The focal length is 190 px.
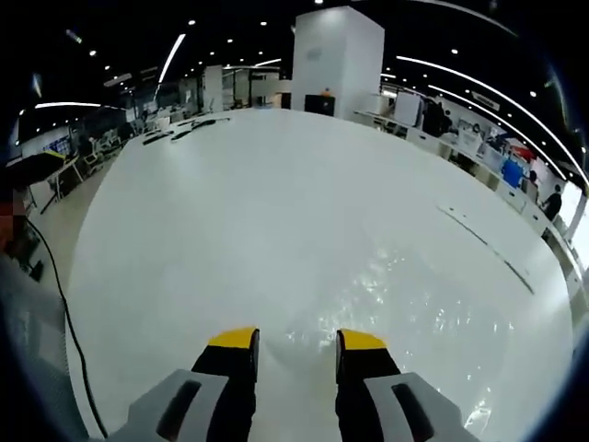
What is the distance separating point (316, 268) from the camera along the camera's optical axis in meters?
0.176

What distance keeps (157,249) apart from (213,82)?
6.226 meters

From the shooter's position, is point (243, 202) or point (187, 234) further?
point (243, 202)

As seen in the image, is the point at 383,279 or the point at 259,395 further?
the point at 383,279

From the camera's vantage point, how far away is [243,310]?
0.140 m

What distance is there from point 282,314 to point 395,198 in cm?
25.8

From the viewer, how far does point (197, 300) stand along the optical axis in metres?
0.141

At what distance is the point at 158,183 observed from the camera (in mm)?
295

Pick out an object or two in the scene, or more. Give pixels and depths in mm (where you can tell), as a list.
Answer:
- bag (414,304): 147 mm
- white pillar (339,60)

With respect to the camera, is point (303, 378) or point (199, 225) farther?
point (199, 225)

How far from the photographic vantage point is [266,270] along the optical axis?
0.560 ft

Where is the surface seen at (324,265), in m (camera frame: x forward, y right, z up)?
(0.178, 0.027, -0.026)

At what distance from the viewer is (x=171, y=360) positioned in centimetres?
10.0

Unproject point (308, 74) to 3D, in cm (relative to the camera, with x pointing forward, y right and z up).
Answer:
(208.3, 19.0, 238.2)

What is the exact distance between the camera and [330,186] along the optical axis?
0.294 metres

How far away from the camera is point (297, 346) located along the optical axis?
122mm

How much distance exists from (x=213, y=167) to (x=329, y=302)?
330mm

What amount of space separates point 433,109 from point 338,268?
248.2 centimetres
